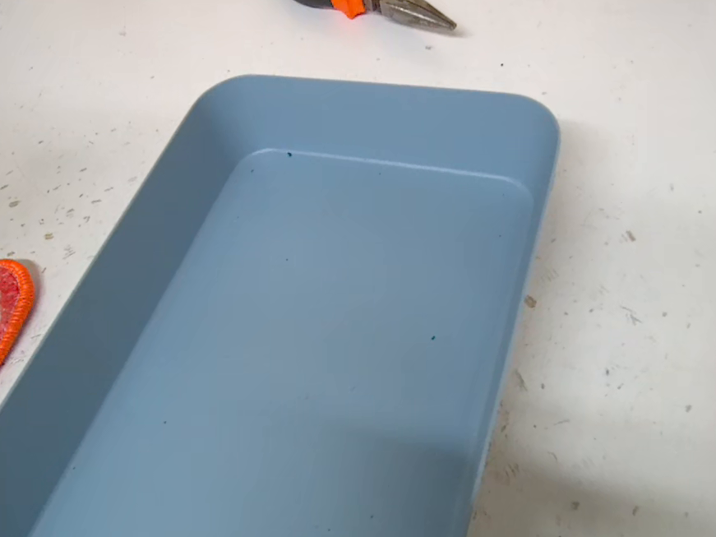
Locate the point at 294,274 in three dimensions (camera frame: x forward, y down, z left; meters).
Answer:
(0.273, 0.004, 0.031)

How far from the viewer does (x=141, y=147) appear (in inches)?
14.21

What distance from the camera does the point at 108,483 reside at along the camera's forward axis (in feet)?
0.749

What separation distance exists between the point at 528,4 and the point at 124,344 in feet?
1.016

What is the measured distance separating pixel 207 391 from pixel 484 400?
0.122m

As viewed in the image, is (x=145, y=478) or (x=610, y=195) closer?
(x=145, y=478)

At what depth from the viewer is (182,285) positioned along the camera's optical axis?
0.934ft

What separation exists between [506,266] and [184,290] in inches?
6.27

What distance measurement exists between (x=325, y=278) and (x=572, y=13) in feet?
0.745

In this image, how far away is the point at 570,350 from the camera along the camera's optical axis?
0.227m

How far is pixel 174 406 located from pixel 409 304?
0.376ft

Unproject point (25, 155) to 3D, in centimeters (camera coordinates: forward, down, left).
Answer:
(38.1, -6.9, 22.3)

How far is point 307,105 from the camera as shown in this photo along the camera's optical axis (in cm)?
30.2

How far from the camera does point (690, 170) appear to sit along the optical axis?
0.884 feet

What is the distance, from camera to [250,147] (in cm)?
32.9

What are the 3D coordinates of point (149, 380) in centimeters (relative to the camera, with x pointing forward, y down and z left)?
(25.5, 5.0, 9.7)

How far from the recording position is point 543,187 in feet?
0.827

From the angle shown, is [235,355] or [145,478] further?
[235,355]

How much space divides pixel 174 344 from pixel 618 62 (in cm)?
28.0

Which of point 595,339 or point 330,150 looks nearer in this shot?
point 595,339

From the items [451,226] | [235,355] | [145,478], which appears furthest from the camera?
[451,226]

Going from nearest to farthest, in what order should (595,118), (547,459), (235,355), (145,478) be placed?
(547,459) < (145,478) < (235,355) < (595,118)

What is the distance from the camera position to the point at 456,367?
0.758 ft
